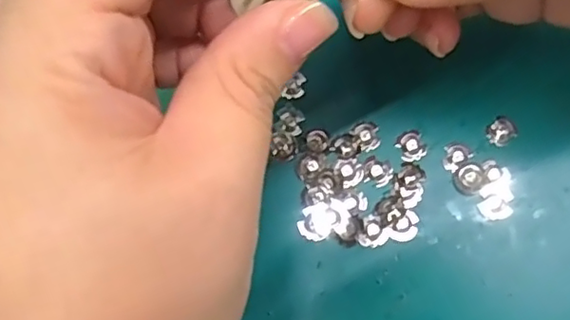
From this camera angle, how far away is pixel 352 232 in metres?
0.198

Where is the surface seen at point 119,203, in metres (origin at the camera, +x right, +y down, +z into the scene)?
(-0.028, 0.008, 0.109)

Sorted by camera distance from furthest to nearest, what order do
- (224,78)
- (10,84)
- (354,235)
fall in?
(354,235) > (224,78) > (10,84)

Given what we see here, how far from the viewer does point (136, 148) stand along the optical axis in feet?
0.377

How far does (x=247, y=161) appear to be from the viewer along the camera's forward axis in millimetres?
131

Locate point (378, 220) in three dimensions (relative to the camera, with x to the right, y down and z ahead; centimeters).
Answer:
(3.0, 2.0, 19.9)

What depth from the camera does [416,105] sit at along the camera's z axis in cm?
21.2

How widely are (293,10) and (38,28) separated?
2.13 inches

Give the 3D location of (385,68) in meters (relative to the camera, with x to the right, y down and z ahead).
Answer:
(0.035, -0.032, 0.214)

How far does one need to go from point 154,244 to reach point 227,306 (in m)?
0.022

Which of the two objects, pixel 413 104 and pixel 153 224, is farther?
pixel 413 104

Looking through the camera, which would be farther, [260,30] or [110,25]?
[260,30]

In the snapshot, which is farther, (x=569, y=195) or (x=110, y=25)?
(x=569, y=195)

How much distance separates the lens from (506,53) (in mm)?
199

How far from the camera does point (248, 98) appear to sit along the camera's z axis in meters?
0.135

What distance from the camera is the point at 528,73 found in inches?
8.02

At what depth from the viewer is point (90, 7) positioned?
0.111 metres

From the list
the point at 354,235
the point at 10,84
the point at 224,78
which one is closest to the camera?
the point at 10,84

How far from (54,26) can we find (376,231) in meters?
0.121

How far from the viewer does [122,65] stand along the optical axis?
116 mm

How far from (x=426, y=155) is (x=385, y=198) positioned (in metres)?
0.021

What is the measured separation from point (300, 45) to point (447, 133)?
0.084m

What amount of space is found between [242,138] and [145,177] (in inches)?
0.99
